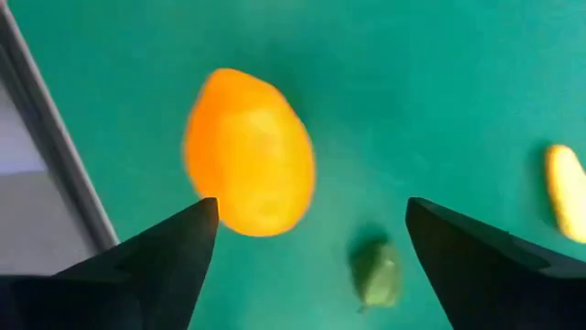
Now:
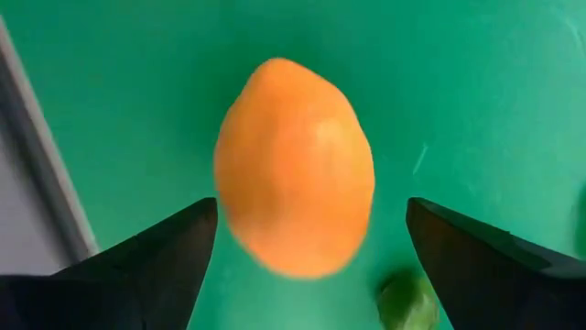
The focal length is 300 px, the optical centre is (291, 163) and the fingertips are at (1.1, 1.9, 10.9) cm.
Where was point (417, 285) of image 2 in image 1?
[382, 251]
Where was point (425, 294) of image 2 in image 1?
[387, 257]
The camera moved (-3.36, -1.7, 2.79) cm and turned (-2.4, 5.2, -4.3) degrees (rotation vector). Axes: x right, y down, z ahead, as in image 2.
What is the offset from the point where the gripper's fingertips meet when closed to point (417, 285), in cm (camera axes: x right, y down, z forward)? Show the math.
Match in image 1: (382, 251)
Lens distortion: small
With the camera's turn undone = (382, 251) rotated by (2.4, -5.2, 4.3) degrees = (346, 241)
Parallax in x = 346 - 417 = -71 px
Pixels from centre = 346 - 291 = 55 px
Depth = (focal length · move right - pixels from centre · move ahead) / parallax = (300 · (-3.36) - 55 · 2.79) / (-71) = (-1008 - 153.45) / (-71) = -1161.45 / (-71) = 16.4 cm
Right of the camera ≈ 7.0 cm
Down from the camera ≈ 6.7 cm
From the fingertips = (right, down, depth) - fingertips = (7.0, 6.7, 16.4) - (1.1, 1.9, 10.9) = (5.9, 4.8, 5.5) cm
Between the fingers? no
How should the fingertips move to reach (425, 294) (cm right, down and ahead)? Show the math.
Match in image 1: (387, 257)
Lens distortion: small
With the camera's turn undone = (387, 257) rotated by (2.4, -5.2, 4.3) degrees = (350, 247)
Parallax in x = 350 - 425 = -75 px
Pixels from centre = 350 - 291 = 59 px
Depth = (focal length · move right - pixels from centre · move ahead) / parallax = (300 · (-3.36) - 59 · 2.79) / (-75) = (-1008 - 164.61) / (-75) = -1172.61 / (-75) = 15.6 cm
Right of the camera ≈ 7.1 cm
Down from the camera ≈ 7.0 cm
From the fingertips = (right, down, depth) - fingertips = (7.1, 7.0, 15.6) - (1.1, 1.9, 10.9) = (6.0, 5.1, 4.7) cm
Between the fingers? no
